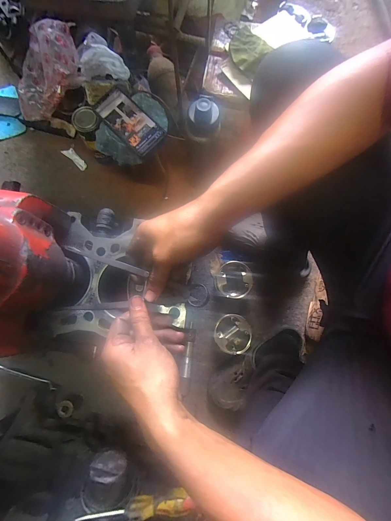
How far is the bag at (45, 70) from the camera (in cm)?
65.5
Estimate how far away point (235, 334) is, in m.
0.571
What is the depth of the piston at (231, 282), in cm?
63.3
